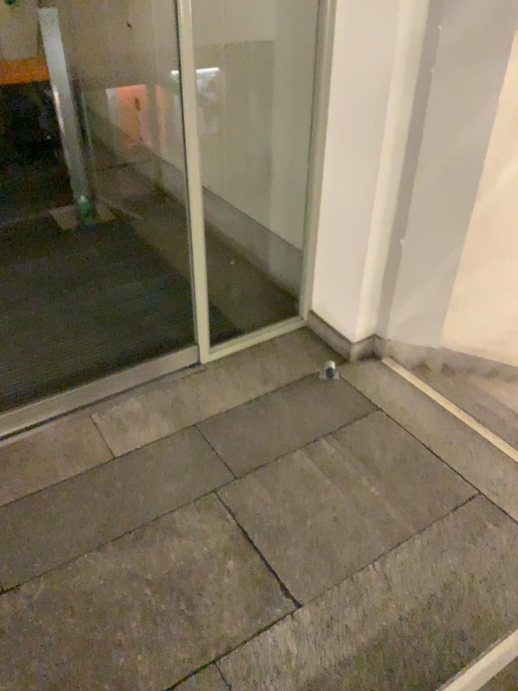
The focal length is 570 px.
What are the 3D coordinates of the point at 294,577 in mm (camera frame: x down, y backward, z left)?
(795, -1905, -120)

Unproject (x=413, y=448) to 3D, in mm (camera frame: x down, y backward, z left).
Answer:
(458, -2389, -645)

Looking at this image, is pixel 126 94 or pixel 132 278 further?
pixel 126 94

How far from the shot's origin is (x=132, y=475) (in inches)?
88.5

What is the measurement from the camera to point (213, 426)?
247cm

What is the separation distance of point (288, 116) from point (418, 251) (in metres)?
0.97

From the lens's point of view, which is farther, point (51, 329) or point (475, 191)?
point (51, 329)

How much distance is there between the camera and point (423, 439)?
2426 millimetres

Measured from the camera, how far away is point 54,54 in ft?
12.2

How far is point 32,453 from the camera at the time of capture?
2338mm

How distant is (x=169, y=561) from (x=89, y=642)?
0.34m

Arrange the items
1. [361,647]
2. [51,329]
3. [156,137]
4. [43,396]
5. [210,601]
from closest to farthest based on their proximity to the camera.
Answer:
[361,647] → [210,601] → [43,396] → [51,329] → [156,137]

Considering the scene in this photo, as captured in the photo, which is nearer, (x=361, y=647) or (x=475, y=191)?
(x=361, y=647)

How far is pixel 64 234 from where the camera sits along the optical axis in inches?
157

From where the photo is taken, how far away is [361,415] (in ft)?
8.34

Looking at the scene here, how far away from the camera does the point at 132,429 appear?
245 centimetres

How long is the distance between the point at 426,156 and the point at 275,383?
120cm

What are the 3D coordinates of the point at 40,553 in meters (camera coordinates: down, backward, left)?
(0.74, -1.97, 0.75)

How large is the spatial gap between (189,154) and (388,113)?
0.81m

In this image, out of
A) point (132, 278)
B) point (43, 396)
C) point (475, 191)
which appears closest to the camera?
point (43, 396)

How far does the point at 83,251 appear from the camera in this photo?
3.78m

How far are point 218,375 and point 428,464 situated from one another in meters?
1.03

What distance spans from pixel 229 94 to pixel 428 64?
1520 mm
